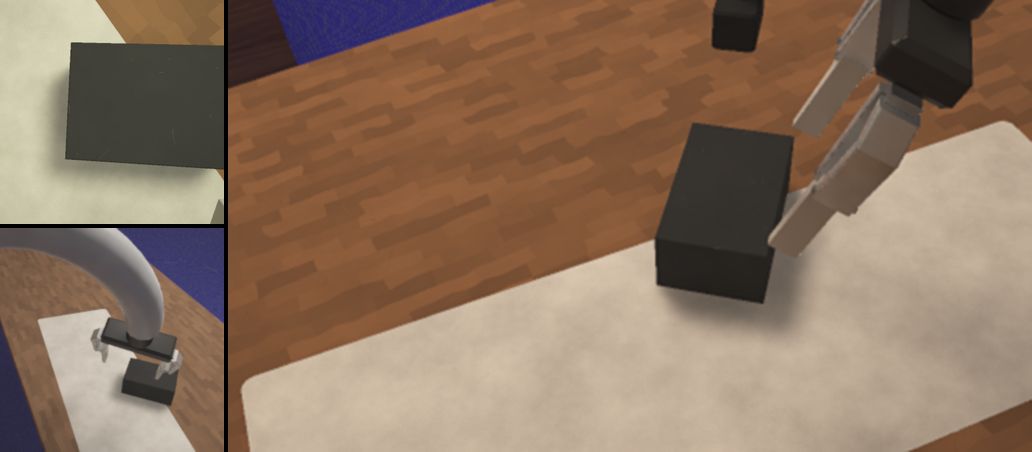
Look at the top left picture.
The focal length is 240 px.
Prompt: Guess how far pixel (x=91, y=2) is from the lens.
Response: 20.5 centimetres.

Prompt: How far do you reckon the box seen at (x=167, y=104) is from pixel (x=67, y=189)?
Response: 11.0 centimetres.

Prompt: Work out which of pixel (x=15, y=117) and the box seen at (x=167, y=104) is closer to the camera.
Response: The box seen at (x=167, y=104).

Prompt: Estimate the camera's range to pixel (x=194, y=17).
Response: 21.0 centimetres.

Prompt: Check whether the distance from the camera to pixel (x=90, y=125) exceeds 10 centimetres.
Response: Yes.

